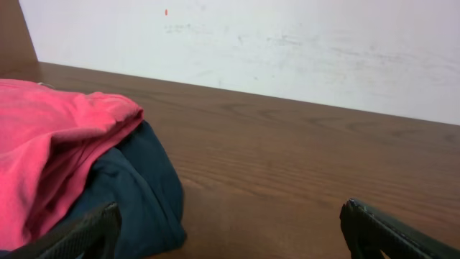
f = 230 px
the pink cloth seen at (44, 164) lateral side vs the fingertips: Left
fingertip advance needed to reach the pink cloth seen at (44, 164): 77 mm
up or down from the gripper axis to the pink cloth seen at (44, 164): Down
